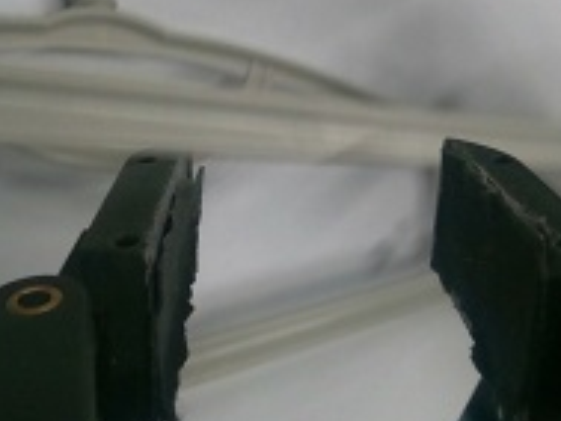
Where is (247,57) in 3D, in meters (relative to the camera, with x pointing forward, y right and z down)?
(0.225, -0.012, -0.054)

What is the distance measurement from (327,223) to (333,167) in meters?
0.02

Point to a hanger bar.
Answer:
[78, 102]

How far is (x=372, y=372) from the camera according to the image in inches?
9.07

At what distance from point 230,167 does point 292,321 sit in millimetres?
54

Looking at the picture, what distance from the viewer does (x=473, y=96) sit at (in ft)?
1.08

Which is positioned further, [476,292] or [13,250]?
[13,250]

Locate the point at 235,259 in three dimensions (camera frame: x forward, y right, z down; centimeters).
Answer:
(20.7, -1.4, 1.5)

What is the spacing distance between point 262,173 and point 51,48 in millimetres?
81

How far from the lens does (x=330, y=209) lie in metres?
0.24

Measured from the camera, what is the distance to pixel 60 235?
0.17 metres

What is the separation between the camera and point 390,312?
24.4 cm

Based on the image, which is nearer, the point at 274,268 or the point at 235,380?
the point at 235,380

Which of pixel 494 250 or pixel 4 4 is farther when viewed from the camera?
pixel 4 4

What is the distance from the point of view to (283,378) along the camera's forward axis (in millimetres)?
205

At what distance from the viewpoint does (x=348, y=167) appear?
253 millimetres

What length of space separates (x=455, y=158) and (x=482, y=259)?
18 millimetres

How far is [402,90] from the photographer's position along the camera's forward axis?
0.959 ft
